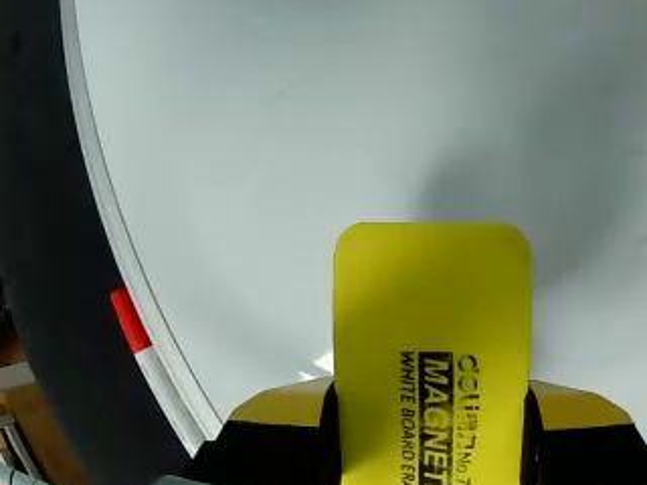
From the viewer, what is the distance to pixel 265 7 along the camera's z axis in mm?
204

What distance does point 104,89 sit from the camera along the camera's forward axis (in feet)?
0.80

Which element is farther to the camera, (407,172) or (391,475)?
(407,172)

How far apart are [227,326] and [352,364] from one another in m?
0.12

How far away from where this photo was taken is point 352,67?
18.9 centimetres

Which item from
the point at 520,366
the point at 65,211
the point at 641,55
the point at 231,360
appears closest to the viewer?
the point at 520,366

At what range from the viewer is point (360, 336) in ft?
0.33

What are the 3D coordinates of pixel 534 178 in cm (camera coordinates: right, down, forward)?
(8.9, -2.7, 16.4)

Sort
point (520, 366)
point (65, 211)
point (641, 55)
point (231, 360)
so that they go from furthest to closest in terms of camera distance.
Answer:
point (65, 211) → point (231, 360) → point (641, 55) → point (520, 366)

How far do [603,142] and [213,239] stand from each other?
0.627ft

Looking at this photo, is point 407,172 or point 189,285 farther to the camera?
point 189,285

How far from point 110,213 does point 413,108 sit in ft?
0.61

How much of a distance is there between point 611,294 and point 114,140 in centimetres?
28.1

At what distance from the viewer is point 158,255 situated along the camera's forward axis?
0.22 metres

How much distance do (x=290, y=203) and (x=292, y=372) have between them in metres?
0.08

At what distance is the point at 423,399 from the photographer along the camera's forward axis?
9.4 centimetres

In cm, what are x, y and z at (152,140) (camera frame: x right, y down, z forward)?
(-10.0, -5.4, 22.6)

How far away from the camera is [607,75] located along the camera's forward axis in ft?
0.49

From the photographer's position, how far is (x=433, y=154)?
0.18 m

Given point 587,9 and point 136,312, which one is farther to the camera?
point 136,312

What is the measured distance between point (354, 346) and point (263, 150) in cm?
12.9

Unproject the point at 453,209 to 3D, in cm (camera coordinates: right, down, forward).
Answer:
(5.5, -1.4, 17.5)

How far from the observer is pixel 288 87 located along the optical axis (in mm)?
199
